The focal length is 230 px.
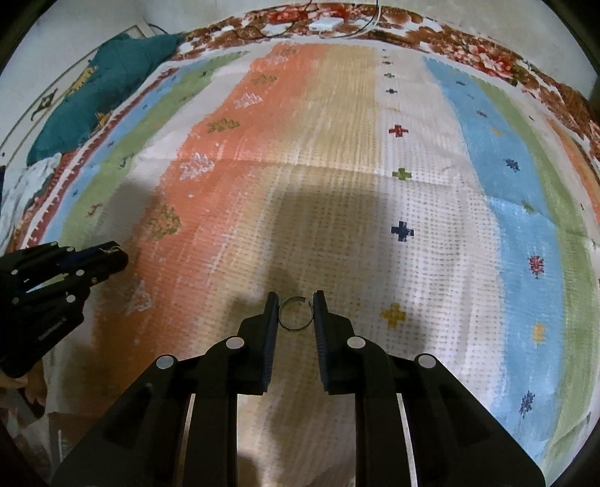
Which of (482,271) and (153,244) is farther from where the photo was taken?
(153,244)

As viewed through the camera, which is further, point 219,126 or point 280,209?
point 219,126

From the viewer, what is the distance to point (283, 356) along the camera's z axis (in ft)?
0.400

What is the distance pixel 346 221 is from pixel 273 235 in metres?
0.051

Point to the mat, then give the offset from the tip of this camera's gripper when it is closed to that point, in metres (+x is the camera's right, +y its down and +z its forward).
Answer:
(375, 187), offset (0.058, -0.081, 0.037)

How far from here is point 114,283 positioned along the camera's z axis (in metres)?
0.155

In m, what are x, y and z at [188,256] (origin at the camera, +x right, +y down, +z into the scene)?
(-0.083, 0.008, 0.159)

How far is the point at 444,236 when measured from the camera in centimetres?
14.1

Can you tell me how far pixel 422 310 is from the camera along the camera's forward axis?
123 millimetres

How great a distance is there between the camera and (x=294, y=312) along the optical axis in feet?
0.439

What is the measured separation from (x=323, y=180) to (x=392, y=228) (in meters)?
0.066

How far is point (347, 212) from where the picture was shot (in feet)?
0.525

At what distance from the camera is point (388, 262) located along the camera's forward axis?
14.0 cm

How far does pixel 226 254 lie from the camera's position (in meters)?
0.156

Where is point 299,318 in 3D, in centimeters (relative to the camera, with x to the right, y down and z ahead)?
(0.0, 4.3, 13.2)

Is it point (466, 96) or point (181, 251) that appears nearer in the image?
point (181, 251)

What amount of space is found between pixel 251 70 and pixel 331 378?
0.435 meters

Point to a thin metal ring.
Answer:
(295, 315)

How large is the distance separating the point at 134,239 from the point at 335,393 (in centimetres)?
20.5
